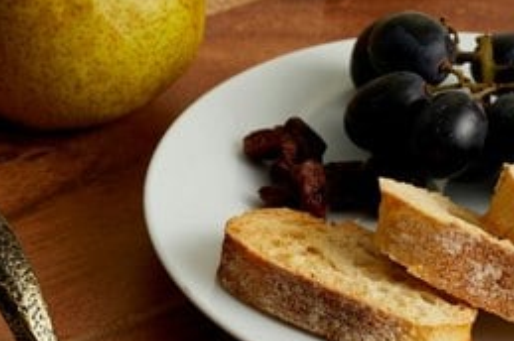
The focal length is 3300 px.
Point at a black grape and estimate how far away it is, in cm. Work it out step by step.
Location: (411, 46)
Edges: (368, 38), (455, 52)
Size in the image = √((455 − 368)² + (52 − 38)²) = 88 px
Actual size ≈ 2.5 cm
Distance = focal length × actual size / size in the image = 3300 × 2.5 / 88 = 93.8 cm
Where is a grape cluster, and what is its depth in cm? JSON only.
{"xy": [469, 102], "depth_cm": 91.9}
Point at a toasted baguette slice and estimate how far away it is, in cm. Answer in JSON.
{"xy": [340, 288], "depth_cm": 86.8}
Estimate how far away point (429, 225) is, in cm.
87.2
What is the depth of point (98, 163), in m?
0.981
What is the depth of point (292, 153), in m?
0.940
